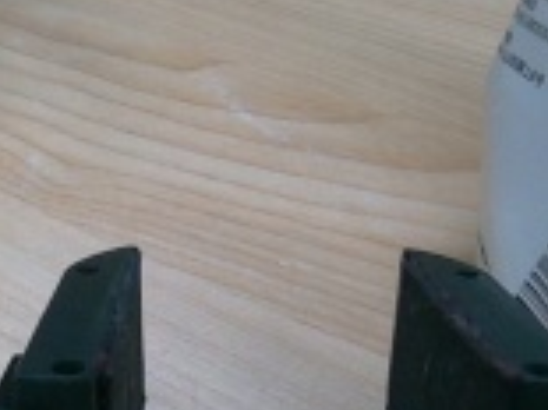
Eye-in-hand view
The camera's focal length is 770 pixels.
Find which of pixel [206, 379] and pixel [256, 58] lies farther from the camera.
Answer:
pixel [256, 58]
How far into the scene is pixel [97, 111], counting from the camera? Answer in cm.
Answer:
21.6 centimeters
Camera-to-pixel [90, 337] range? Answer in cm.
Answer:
7.9 centimeters
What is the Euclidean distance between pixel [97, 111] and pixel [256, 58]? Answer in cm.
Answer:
5.5 centimeters
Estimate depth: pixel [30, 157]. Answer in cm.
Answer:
19.8 centimeters
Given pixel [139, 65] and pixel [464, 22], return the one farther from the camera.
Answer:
pixel [464, 22]
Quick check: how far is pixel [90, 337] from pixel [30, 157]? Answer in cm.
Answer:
13.0 centimeters
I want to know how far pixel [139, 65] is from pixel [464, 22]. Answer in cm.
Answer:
11.3 centimeters
